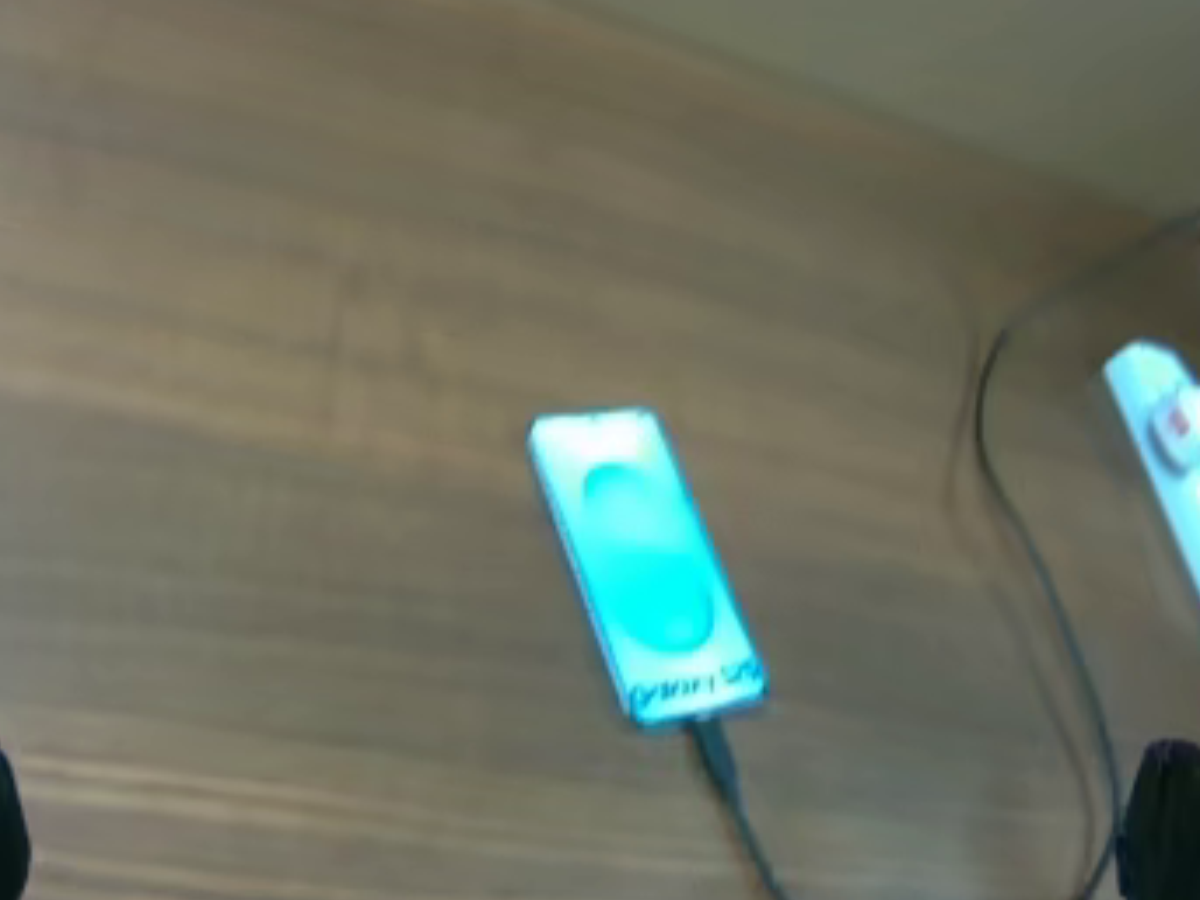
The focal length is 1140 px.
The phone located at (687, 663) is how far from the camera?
0.472 meters
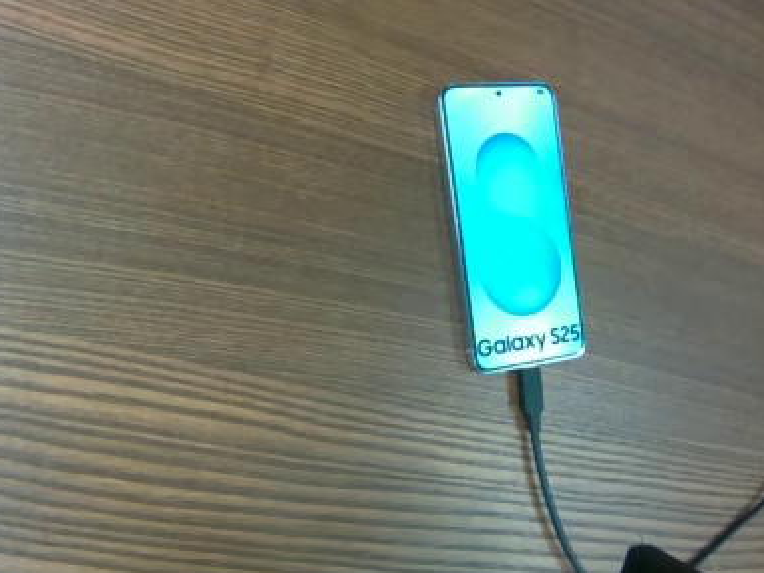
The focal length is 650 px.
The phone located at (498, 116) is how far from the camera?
0.328 meters
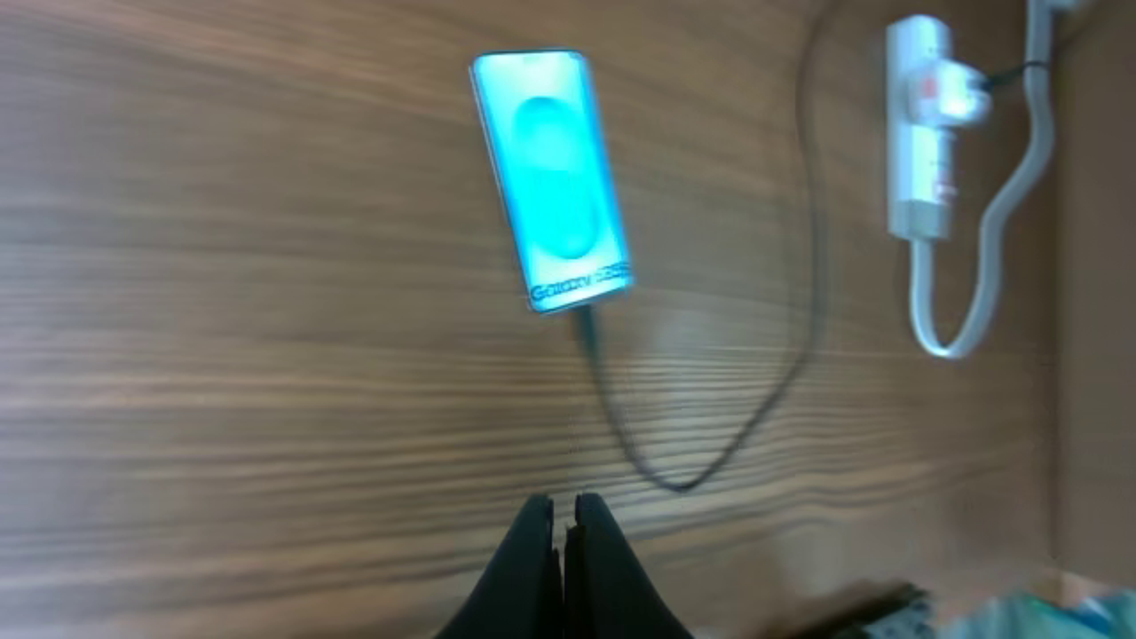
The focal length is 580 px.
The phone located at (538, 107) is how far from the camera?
0.324 meters
